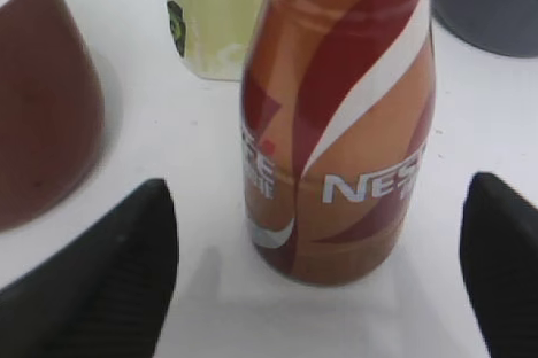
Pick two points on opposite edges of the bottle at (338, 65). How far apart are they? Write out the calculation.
Physical span: about 4.9 cm
Endpoints: (247, 60), (433, 72)
Span in the image = sqrt((433 - 247)^2 + (72 - 60)^2) = 186 px
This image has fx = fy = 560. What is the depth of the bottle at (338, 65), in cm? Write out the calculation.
Distance from the camera = focal length * physical span / span in the image = 560 * 4.9 / 186 = 14.8 cm
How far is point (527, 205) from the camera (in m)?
0.101
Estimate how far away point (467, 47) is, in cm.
28.7
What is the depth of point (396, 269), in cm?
19.6
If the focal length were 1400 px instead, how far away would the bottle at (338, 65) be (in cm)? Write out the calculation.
Distance from the camera = focal length * physical span / span in the image = 1400 * 4.9 / 186 = 36.9 cm
